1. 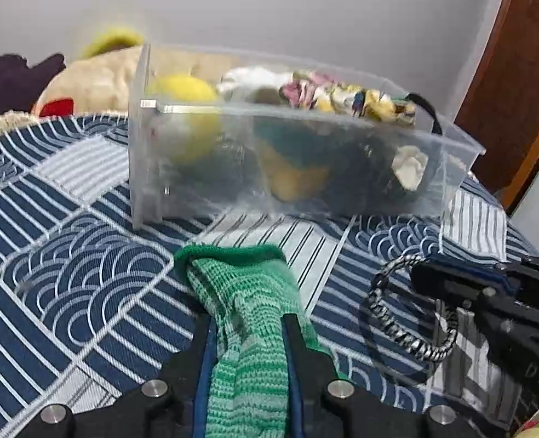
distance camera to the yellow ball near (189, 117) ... 15.0 centimeters
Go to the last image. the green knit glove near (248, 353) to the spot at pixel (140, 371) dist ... 5.9 centimeters
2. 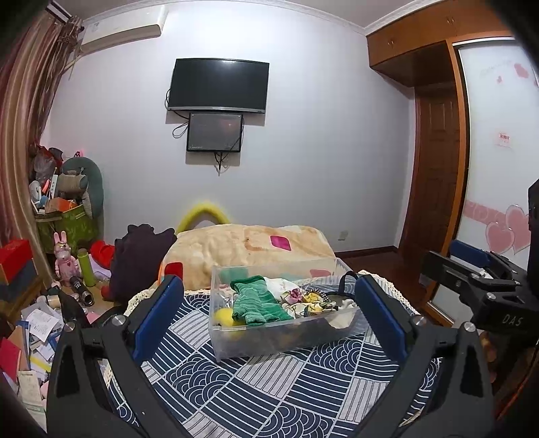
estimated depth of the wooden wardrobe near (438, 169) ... 153.4 centimeters
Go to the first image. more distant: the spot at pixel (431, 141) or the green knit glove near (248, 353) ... the spot at pixel (431, 141)
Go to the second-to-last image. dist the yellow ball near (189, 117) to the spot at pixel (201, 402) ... 12.2 centimeters
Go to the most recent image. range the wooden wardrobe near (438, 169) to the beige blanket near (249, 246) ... 202.3 centimeters
